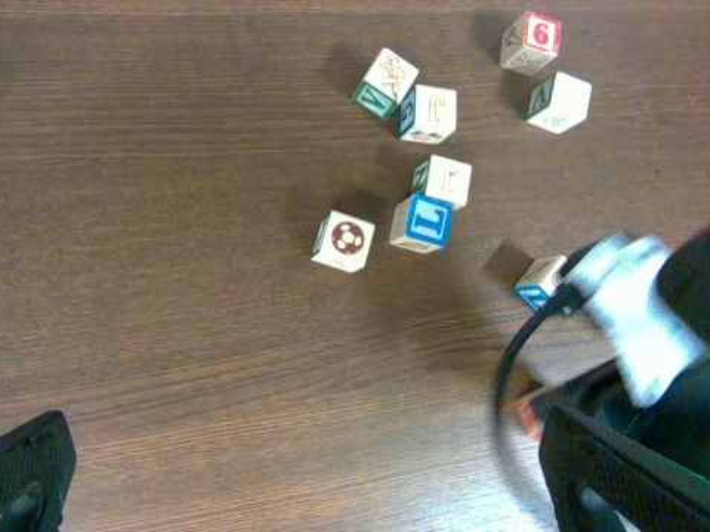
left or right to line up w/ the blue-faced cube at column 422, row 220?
right
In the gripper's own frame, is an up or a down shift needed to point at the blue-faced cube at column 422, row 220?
down
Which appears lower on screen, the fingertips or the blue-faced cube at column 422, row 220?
the fingertips
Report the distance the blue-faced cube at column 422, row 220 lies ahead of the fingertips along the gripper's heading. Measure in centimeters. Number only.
22.8
